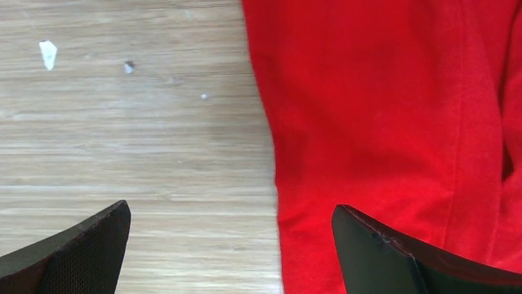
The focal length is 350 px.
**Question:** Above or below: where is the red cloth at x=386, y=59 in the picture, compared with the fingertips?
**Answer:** above

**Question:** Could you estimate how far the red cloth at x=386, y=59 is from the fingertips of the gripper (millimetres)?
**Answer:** 114mm

